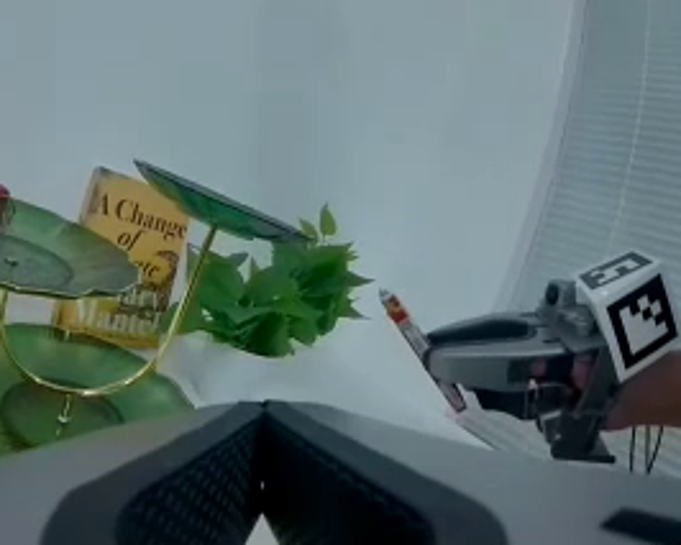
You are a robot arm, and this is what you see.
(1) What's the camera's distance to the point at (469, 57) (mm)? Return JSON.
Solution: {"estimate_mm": 959}
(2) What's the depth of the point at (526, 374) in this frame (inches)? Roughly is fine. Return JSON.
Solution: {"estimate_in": 11}
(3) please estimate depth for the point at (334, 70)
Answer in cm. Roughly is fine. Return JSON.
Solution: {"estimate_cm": 69}
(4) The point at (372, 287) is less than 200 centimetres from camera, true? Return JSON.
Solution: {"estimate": true}
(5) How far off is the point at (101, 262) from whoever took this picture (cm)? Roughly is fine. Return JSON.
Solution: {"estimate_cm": 28}
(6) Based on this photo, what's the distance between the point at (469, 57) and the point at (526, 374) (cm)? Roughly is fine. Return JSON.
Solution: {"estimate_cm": 96}
